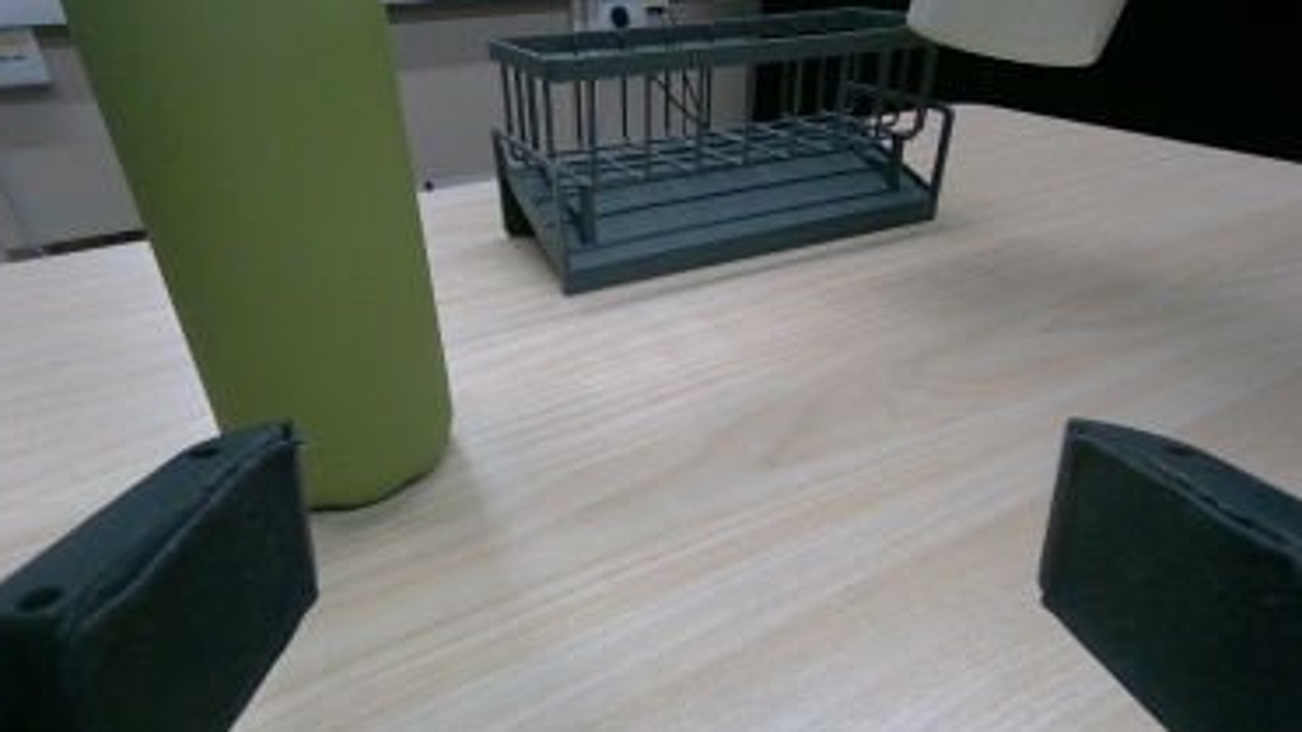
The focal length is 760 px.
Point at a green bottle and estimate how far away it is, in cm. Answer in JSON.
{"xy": [236, 61], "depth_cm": 16.3}
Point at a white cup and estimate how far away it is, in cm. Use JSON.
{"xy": [1030, 15], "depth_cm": 28.1}
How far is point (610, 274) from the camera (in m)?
0.363
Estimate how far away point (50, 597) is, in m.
0.057
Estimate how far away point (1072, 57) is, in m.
0.288
